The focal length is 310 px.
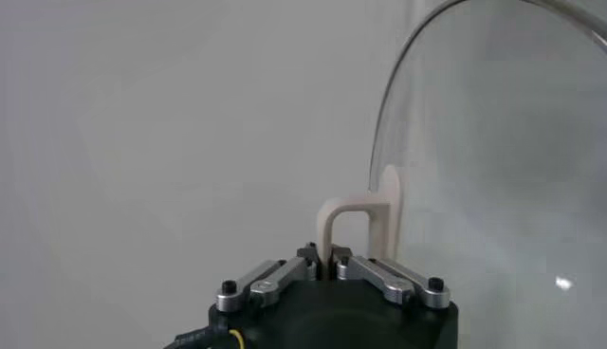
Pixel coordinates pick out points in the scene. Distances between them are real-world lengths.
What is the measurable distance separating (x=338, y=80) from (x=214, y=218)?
311 mm

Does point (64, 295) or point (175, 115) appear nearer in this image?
point (175, 115)

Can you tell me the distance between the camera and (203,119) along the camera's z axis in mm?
492

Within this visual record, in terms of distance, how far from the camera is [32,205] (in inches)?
20.78

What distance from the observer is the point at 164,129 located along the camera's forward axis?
0.495 m

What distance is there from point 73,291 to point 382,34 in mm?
707

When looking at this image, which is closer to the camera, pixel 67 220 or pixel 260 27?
pixel 260 27

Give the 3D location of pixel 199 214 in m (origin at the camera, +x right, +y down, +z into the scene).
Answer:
(-0.186, 0.065, 0.540)

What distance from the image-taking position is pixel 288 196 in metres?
0.535

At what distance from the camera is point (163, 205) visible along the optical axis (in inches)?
21.00

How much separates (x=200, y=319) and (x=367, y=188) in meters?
0.410

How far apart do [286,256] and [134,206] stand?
28.0 centimetres

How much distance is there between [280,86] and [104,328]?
57.6 centimetres

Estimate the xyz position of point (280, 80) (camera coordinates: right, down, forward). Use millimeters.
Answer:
(-40, -149, 479)

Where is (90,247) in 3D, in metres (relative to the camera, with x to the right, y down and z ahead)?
(-0.387, 0.126, 0.553)

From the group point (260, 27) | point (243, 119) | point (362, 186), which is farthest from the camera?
point (362, 186)

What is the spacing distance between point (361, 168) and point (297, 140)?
118 mm

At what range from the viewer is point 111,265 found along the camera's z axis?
565 millimetres

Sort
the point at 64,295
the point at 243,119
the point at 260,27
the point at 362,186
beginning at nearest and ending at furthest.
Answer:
1. the point at 260,27
2. the point at 243,119
3. the point at 362,186
4. the point at 64,295

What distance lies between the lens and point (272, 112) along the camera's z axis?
493 mm

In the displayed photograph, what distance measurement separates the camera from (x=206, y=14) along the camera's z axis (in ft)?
1.471

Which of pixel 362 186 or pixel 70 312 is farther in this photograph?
pixel 70 312

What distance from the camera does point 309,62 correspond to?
47.2cm
